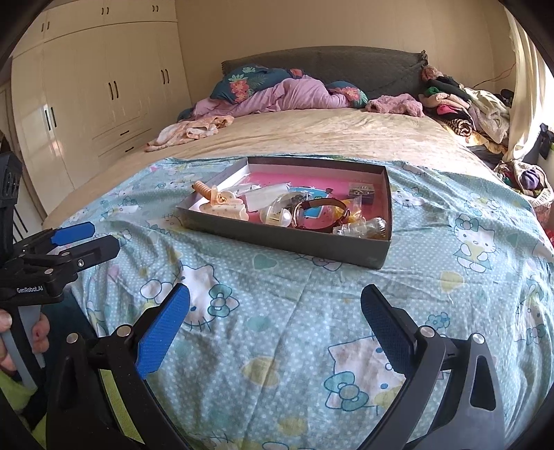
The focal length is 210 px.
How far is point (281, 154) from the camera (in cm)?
53.6
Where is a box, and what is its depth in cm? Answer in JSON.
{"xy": [310, 172], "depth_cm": 42.0}
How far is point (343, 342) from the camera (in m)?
0.16
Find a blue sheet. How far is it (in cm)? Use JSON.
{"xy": [276, 360], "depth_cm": 15.8}
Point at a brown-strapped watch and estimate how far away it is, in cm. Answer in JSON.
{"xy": [318, 202], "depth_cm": 28.0}
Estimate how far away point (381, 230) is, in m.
0.22
